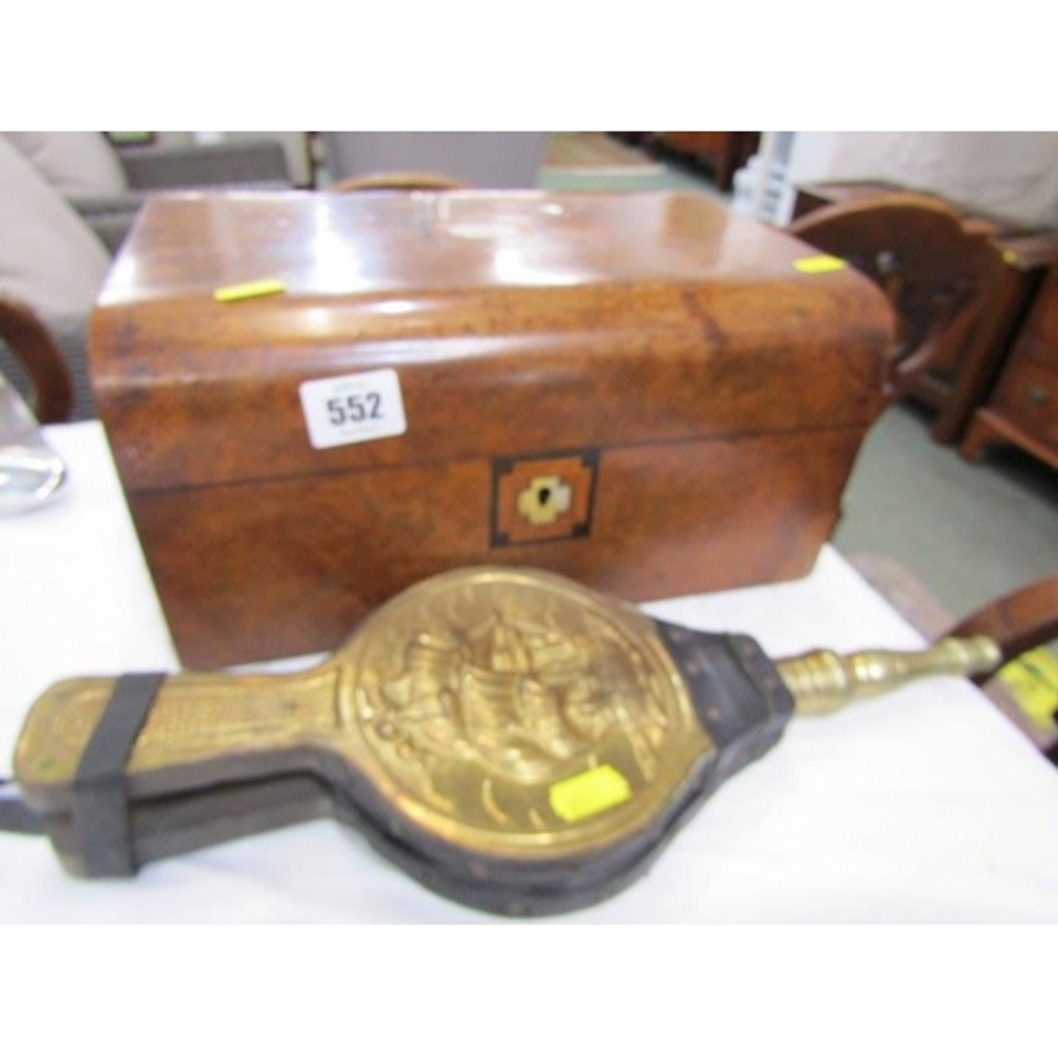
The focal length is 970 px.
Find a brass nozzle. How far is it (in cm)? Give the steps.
Pixel: (879, 671)
Edges: (788, 686), (999, 650)
Size in pixels = sqrt((999 - 788)^2 + (686 - 650)^2) = 214 px
Physical size ≈ 7.9 cm
Depth = focal length * physical size / size in pixels = 970 * 7.9 / 214 = 35.8 cm
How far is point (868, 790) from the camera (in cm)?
34.3
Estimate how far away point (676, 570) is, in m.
0.424
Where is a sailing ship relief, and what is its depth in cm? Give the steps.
Pixel: (508, 703)
Edges: (356, 707), (669, 703)
Size in pixels = sqrt((669 - 356)^2 + (707 - 703)^2) = 313 px
Physical size ≈ 10.4 cm
Depth = focal length * physical size / size in pixels = 970 * 10.4 / 313 = 32.2 cm
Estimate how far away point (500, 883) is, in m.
0.293
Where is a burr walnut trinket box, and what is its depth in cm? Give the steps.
Pixel: (472, 400)
Edges: (104, 420), (879, 381)
Size in pixels = sqrt((879 - 104)^2 + (420 - 381)^2) = 776 px
Physical size ≈ 29.4 cm
Depth = focal length * physical size / size in pixels = 970 * 29.4 / 776 = 36.8 cm
